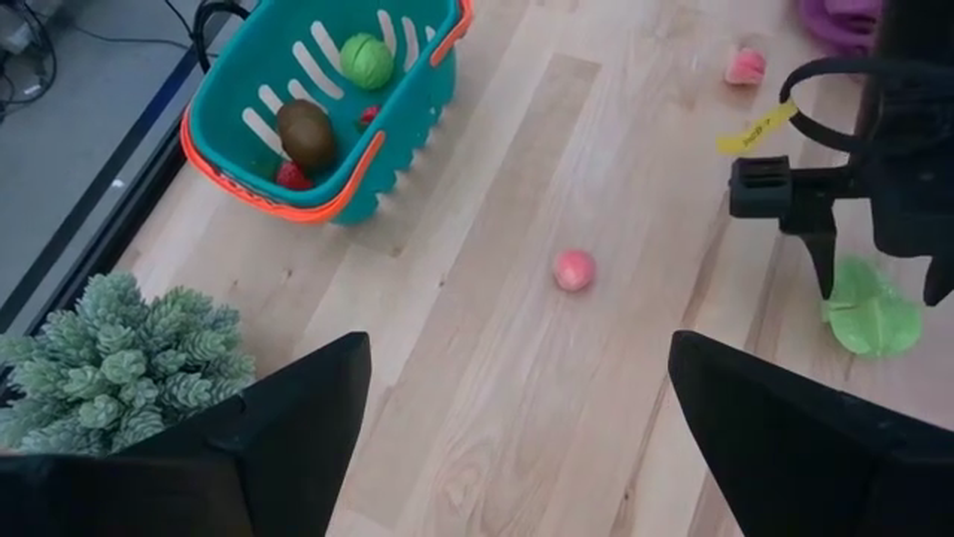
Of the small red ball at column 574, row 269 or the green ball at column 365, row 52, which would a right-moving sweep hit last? the small red ball
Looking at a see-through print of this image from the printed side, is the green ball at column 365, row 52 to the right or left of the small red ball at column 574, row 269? left
